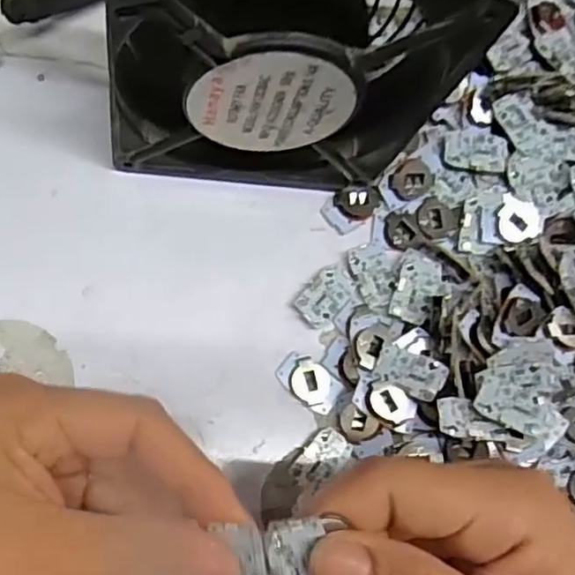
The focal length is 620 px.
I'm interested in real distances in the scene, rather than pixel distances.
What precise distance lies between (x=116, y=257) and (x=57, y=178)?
45 millimetres

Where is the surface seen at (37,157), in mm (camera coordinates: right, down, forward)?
(-116, -59, 285)

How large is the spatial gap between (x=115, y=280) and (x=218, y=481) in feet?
0.451

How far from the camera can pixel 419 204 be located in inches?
12.84

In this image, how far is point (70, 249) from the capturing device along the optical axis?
0.279 meters

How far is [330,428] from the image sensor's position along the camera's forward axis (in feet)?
0.926

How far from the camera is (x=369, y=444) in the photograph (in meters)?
0.283

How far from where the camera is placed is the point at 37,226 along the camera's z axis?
0.277 metres

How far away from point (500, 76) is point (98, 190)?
8.04 inches

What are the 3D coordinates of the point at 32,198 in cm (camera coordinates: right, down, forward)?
(-11.8, -4.0, 28.0)

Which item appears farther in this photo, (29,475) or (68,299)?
(68,299)

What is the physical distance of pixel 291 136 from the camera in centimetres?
27.0

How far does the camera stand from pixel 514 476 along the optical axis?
192mm

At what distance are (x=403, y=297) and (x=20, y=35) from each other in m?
0.212

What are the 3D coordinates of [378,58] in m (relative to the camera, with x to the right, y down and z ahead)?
(0.026, -0.071, 0.231)

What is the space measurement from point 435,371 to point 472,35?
5.12 inches

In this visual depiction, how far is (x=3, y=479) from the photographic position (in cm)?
15.5

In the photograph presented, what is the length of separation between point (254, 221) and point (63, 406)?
0.516 ft

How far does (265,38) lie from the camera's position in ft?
0.725
